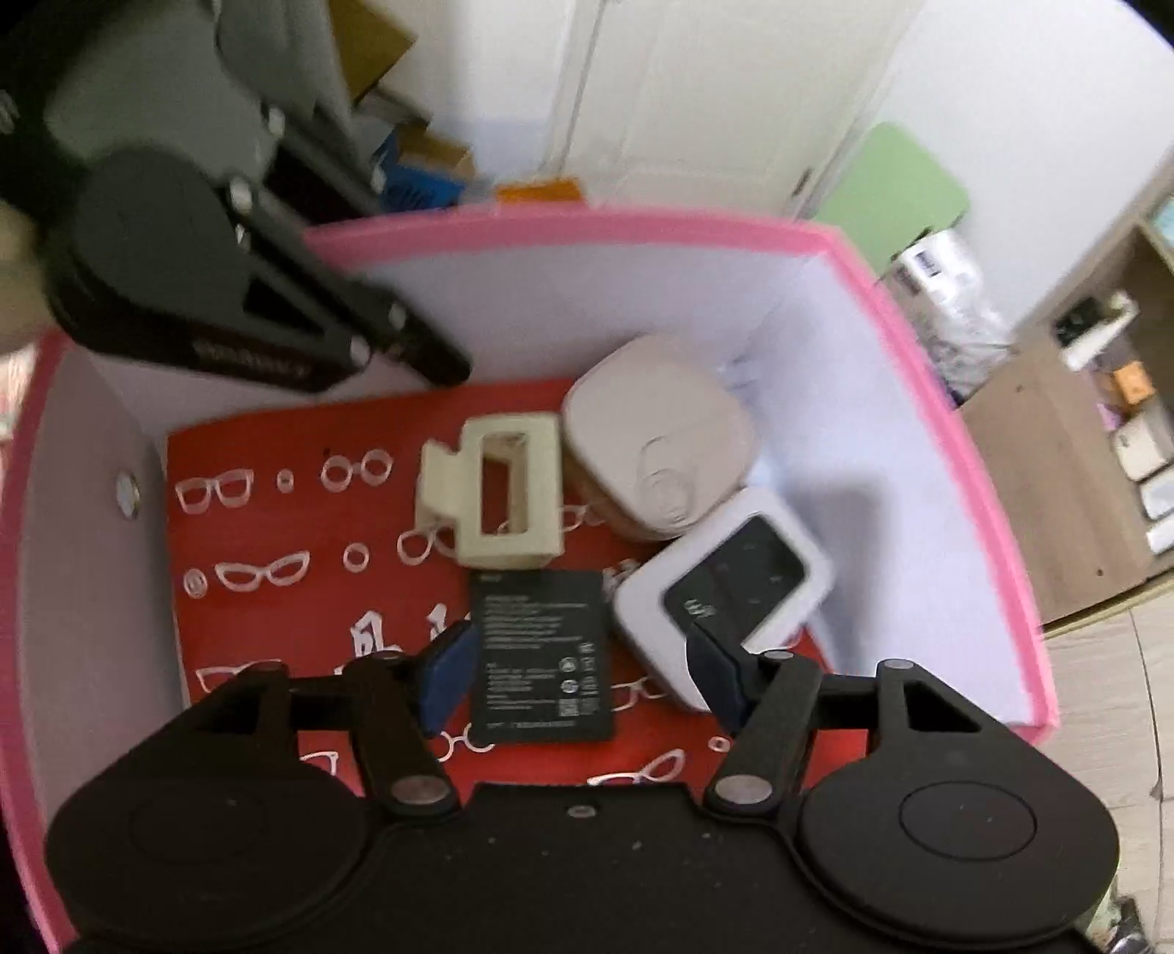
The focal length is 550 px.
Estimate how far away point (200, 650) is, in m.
0.161
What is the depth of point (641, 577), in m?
0.204
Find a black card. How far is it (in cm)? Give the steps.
Location: (544, 677)
Opposite edges: (537, 571), (541, 742)
Apparent span = √((541 − 537)² + (742 − 571)²) = 171 px
Physical span ≈ 6.3 cm
Depth = focal length × physical span / apparent span = 550 × 6.3 / 171 = 20.3 cm
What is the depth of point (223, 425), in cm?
18.3
